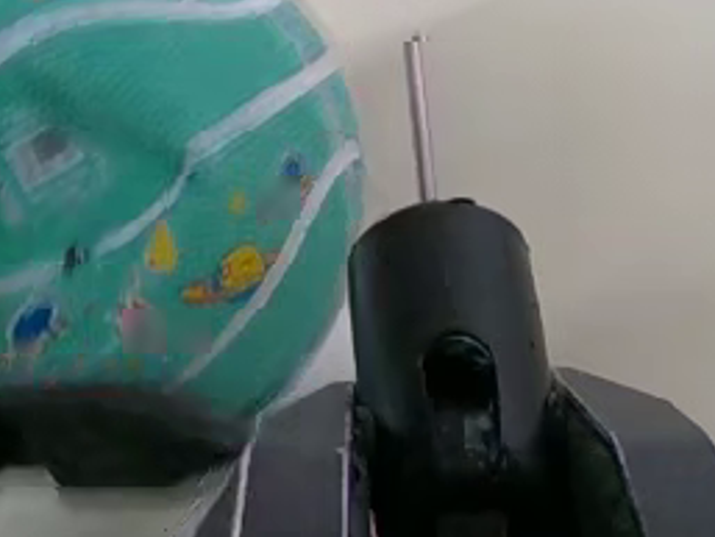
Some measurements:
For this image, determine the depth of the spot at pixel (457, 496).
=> 3.5 in
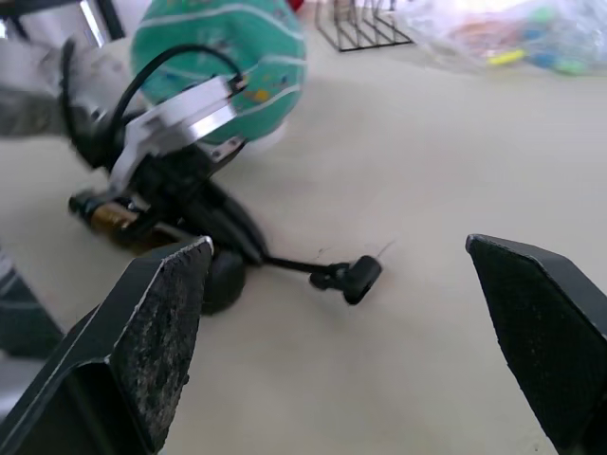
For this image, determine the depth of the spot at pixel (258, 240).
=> 10.7 in
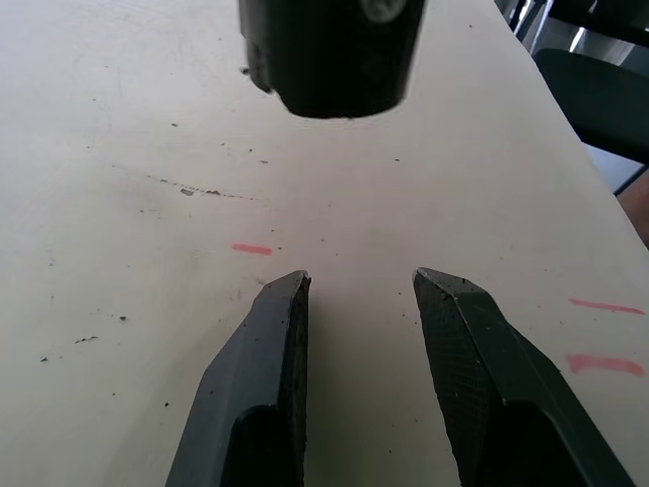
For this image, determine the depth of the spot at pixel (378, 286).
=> 4.5 in
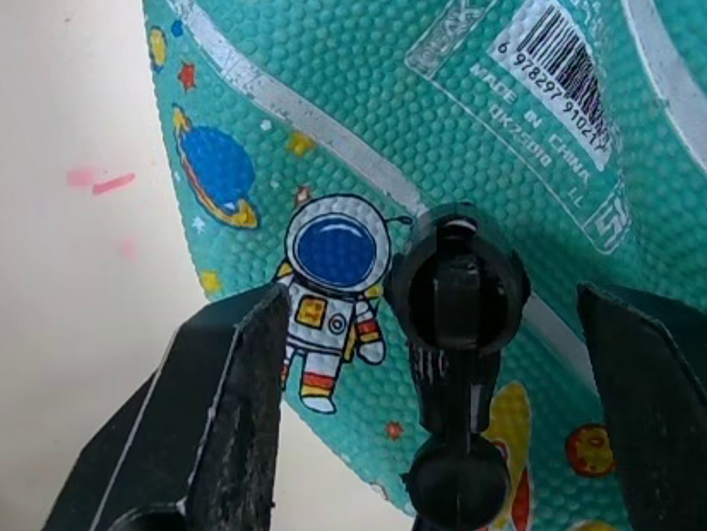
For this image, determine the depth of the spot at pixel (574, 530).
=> 4.2 in
